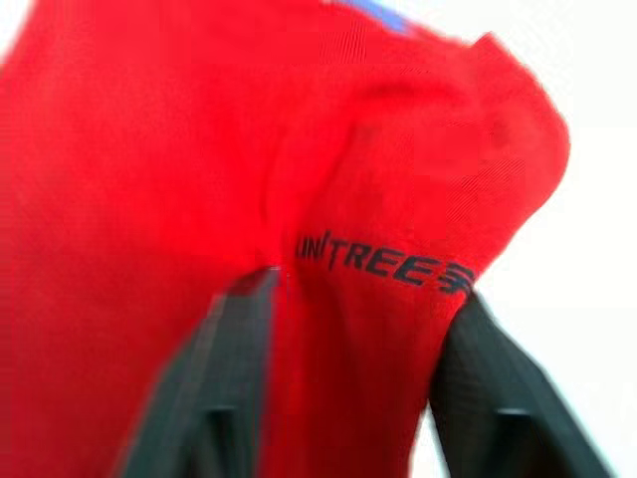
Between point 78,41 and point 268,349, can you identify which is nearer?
point 268,349

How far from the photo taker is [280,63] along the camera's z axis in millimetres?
108

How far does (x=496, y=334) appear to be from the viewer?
6.4 centimetres

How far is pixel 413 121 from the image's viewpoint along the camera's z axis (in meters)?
0.097

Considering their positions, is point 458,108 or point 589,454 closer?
point 589,454

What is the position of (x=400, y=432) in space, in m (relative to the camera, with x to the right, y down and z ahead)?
(0.015, 0.035, 0.070)

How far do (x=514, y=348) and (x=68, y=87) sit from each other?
0.389 ft

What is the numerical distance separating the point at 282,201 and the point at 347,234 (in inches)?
0.95

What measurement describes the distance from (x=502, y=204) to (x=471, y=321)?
29 millimetres

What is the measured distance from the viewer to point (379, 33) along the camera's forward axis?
0.106 m

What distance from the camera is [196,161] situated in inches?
4.03

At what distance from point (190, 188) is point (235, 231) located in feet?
0.053

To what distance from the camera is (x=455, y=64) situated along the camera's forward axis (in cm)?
10.4

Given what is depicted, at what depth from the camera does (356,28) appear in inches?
4.21

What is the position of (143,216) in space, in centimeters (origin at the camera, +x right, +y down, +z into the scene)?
(-4.4, -0.5, 9.8)

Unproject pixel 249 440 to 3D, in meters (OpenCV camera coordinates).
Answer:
(-0.011, 0.033, 0.063)

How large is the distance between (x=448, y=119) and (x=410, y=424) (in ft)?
0.226

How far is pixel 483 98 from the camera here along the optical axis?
99 millimetres

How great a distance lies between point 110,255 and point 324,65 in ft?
0.246

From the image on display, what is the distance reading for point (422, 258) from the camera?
7.4cm
